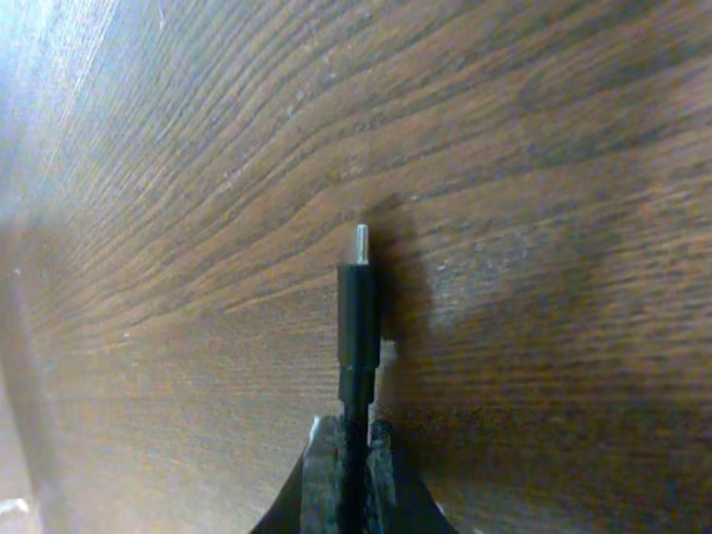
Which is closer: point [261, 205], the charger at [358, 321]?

the charger at [358, 321]

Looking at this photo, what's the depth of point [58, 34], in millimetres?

210 mm

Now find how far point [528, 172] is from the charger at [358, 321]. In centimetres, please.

3.9 cm

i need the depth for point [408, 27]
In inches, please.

3.1 in

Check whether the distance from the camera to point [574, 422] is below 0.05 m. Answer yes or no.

no

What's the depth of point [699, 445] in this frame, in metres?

0.057 m

